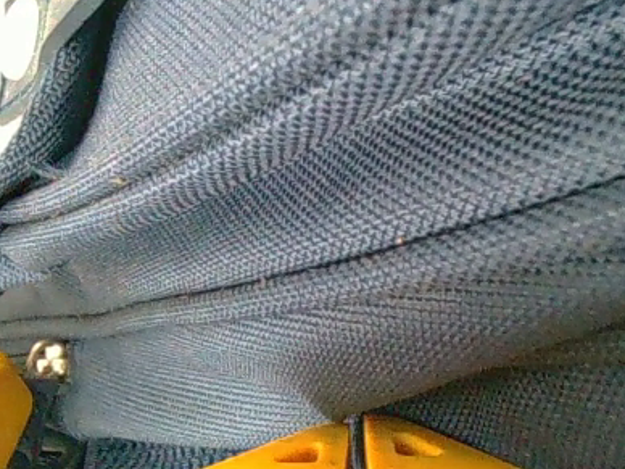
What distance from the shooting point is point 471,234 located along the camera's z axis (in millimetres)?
61

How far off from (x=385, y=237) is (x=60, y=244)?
5.7cm

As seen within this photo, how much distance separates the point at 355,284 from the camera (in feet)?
0.229

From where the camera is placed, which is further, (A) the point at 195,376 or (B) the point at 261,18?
(A) the point at 195,376

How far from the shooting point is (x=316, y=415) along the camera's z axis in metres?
0.087

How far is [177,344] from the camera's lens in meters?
0.099

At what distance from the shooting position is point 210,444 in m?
0.103

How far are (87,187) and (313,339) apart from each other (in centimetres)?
3.7

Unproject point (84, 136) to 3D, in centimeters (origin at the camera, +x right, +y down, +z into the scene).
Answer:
(-3.4, -1.5, 9.7)

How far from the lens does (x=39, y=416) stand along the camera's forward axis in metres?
0.141

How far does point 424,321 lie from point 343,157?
0.065 feet

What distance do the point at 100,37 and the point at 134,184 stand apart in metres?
0.026

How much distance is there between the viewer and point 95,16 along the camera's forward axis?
3.59 inches

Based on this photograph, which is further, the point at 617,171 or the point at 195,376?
the point at 195,376

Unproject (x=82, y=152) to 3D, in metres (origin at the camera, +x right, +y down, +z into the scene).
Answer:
(-0.033, -0.012, 0.094)

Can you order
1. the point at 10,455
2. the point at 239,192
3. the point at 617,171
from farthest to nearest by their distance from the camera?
the point at 10,455
the point at 239,192
the point at 617,171

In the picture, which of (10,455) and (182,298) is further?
(10,455)

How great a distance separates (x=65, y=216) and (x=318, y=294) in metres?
0.044

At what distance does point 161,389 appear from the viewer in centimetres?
10.7

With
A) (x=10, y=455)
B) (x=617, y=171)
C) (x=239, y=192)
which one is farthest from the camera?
(x=10, y=455)

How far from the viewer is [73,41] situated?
0.302 ft

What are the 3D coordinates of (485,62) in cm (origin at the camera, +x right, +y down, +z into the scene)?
(1.4, -1.4, 5.1)
